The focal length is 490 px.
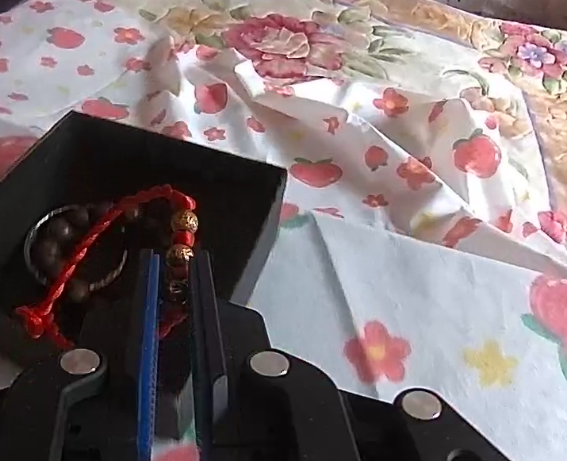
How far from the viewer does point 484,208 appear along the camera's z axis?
0.61 metres

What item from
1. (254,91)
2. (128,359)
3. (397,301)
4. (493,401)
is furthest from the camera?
(254,91)

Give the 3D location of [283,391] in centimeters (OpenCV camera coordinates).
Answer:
(0.1, 2.7, 8.0)

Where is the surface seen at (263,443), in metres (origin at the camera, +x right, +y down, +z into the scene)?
(-0.002, 0.035, 0.076)

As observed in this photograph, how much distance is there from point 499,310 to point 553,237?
1.763 feet

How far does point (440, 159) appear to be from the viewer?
27.29 inches

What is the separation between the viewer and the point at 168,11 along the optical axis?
1026 mm

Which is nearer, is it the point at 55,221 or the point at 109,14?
the point at 55,221

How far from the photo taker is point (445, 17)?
112.5cm

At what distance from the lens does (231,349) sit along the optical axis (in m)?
0.09

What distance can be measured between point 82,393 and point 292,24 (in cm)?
109.4

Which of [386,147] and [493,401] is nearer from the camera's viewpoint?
[493,401]

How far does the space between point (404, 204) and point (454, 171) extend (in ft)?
0.32

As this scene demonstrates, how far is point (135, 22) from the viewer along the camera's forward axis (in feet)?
3.13

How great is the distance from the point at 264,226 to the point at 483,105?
0.86m

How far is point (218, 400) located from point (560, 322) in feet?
0.86

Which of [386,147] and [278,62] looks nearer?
[386,147]

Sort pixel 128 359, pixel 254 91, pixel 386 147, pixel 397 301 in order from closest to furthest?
pixel 128 359
pixel 397 301
pixel 386 147
pixel 254 91

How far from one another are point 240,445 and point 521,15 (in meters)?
2.10

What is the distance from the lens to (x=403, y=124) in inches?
32.27

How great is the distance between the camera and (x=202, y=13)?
104.4 cm

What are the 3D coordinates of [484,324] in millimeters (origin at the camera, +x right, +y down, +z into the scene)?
(115, 56, 259)

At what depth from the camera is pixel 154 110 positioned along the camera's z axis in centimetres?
75.3
